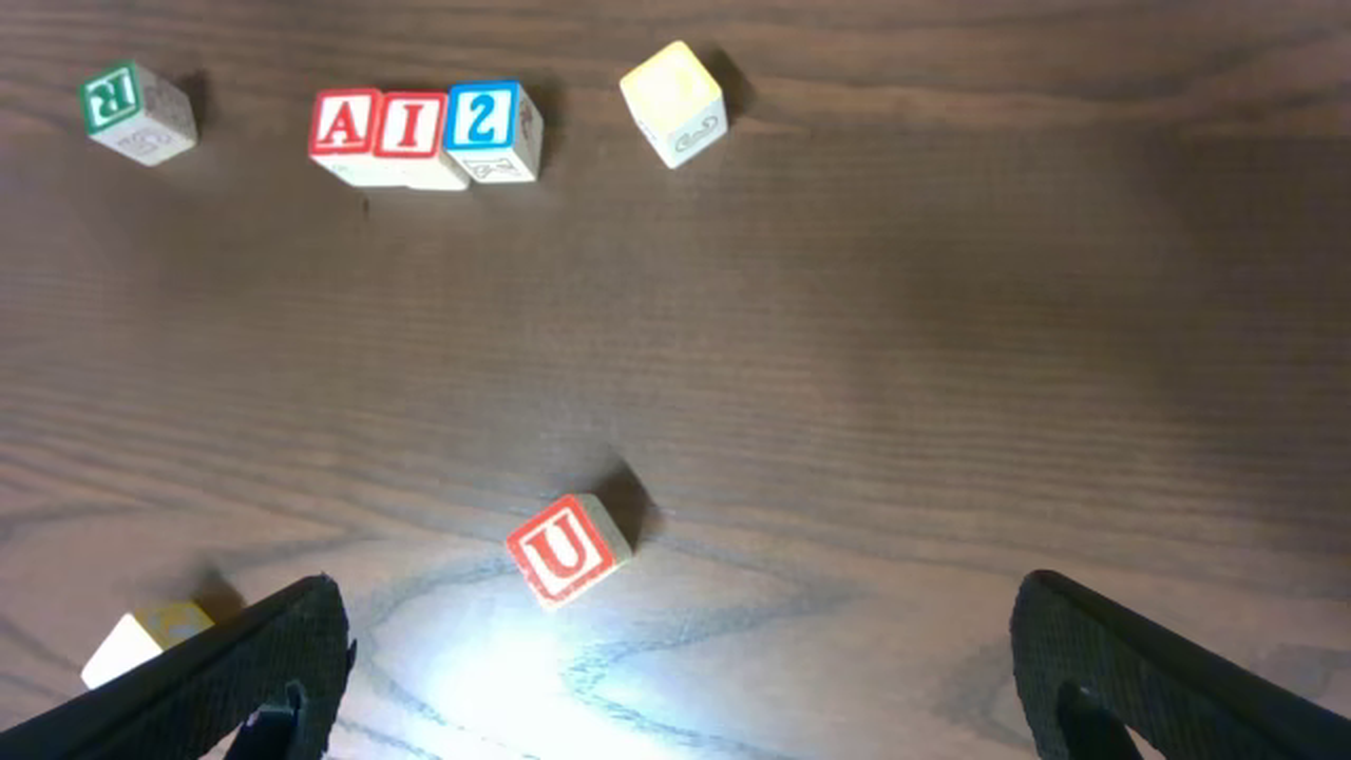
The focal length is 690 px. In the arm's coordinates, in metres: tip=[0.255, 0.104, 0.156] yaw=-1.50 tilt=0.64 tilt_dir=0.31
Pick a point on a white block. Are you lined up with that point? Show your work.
White block: at (495, 127)
Where the gripper would land, going straight down: (747, 555)
Offset right in the picture ≈ -0.095 m
Offset up in the picture ≈ 0.164 m
Picture right, in the arm's axes = (cos(yaw), sin(yaw)) = (cos(-1.50), sin(-1.50)) = (0.071, -0.997)
Picture up, in the arm's axes = (-sin(yaw), cos(yaw)) = (0.997, 0.071)
Move = offset right * picture right + offset up * picture up = -0.095 * (0.071, -0.997) + 0.164 * (0.997, 0.071) = (0.157, 0.106) m
New position = tip + move = (0.255, 0.104) + (0.157, 0.106) = (0.412, 0.210) m
Distance to move = sqrt(0.157^2 + 0.106^2) = 0.189 m
Lined up (within 0.02 m)? 0.189 >= 0.02, so no
